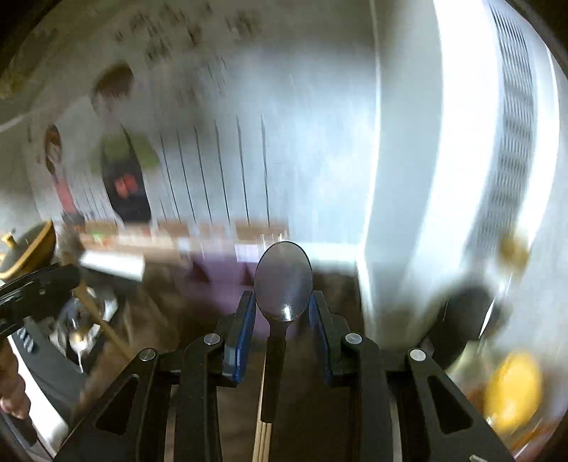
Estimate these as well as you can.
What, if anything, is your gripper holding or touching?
My gripper seems to be holding a dark grey spoon upright between its jaws.
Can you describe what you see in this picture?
A dark spoon stands upright between two dark gripper jaws above a brown surface, with a pale wall decorated with painted figures behind it and blurry objects at the sides.
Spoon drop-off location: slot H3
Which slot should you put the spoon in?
The spoon should go in slot H3.
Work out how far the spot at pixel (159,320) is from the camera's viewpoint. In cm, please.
34.8 cm
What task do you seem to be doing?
Moving a utensil
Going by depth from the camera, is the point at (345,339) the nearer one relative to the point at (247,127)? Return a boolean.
True
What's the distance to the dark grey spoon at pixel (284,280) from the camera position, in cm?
12.6 cm
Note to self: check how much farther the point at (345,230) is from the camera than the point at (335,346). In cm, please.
32.9 cm
